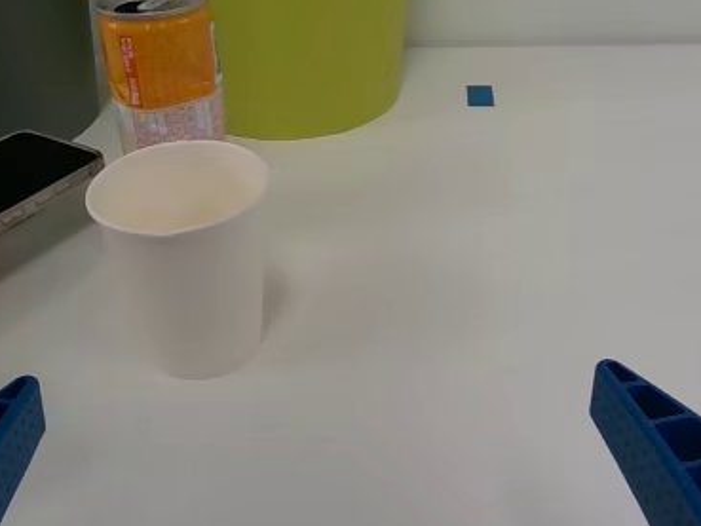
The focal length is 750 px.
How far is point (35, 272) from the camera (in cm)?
38.6
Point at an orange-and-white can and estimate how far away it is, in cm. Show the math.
Pixel: (160, 56)
Edges: (106, 73), (215, 55)
Span in the image = √((215 - 106)² + (73 - 55)²) = 110 px
Actual span ≈ 5.1 cm
Depth = focal length × actual span / span in the image = 750 × 5.1 / 110 = 34.8 cm
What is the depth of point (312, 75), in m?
0.476
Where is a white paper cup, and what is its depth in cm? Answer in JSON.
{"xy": [187, 242], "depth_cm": 26.7}
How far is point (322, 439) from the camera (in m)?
0.284
